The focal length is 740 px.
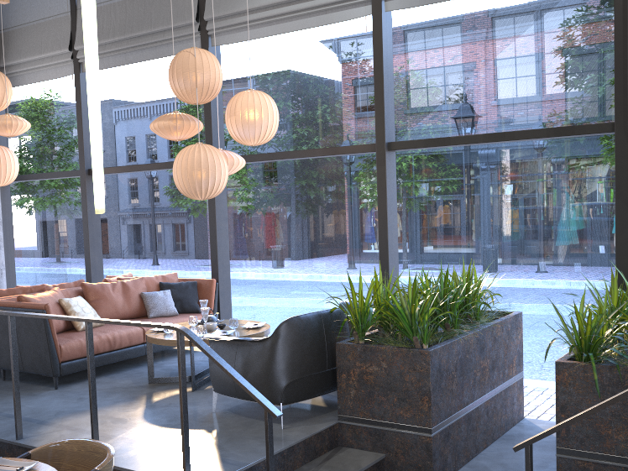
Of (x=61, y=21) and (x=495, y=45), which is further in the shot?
(x=495, y=45)

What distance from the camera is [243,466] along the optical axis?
422cm

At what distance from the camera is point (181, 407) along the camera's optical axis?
4.02 m

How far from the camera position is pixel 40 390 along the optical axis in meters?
6.24

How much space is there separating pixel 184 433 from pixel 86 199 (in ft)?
18.8

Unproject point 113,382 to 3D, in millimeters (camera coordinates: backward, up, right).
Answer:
(-6463, -1288, -1755)

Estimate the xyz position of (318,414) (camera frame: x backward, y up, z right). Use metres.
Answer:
(-5.25, -1.27, 0.03)

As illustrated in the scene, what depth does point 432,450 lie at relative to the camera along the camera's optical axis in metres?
4.70

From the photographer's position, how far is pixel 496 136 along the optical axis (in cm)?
630

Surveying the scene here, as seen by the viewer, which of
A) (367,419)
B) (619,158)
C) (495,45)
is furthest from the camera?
(495,45)

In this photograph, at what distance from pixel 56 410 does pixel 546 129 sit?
443 centimetres

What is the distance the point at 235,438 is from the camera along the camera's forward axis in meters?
4.74

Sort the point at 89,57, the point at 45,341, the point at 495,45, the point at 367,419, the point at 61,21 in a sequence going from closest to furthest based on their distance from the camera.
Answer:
the point at 89,57 → the point at 367,419 → the point at 45,341 → the point at 61,21 → the point at 495,45

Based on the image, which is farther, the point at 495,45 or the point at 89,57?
the point at 495,45

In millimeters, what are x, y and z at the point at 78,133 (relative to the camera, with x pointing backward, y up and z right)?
(-9122, 1250, -2881)

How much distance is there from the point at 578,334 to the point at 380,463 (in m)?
1.52

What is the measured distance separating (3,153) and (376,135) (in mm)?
4440

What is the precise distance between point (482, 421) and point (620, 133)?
242 centimetres

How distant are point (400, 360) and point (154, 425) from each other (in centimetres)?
176

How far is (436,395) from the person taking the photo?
187 inches

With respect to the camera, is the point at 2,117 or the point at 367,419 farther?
the point at 2,117

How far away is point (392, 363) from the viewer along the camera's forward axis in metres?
4.82

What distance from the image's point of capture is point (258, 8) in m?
7.50
